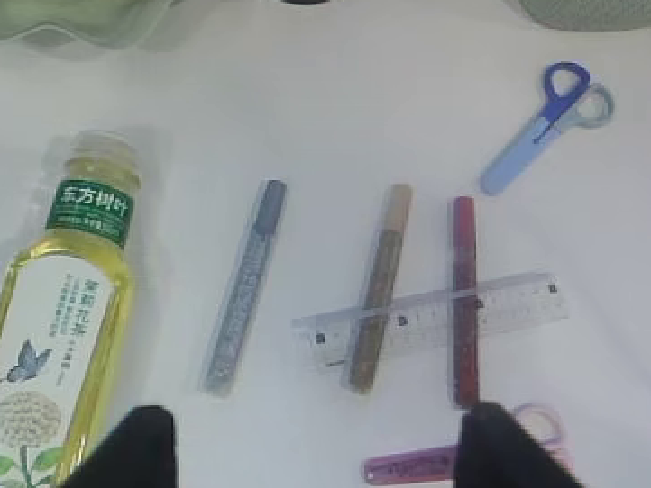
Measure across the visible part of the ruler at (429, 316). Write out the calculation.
True size ≈ 3.0 cm
Opposite edges: (425, 294), (435, 345)
Size in pixels = √((435 - 425)² + (345 - 294)²) = 52 px
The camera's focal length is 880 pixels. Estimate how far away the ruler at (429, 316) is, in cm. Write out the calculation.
Depth = focal length · true size / size in pixels = 880 · 3.0 / 52 = 50.8 cm
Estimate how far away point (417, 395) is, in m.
0.506
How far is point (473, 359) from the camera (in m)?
0.510
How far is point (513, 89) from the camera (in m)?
0.593
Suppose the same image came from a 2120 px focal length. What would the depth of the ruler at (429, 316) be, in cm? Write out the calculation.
Depth = focal length · true size / size in pixels = 2120 · 3.0 / 52 = 122.3 cm
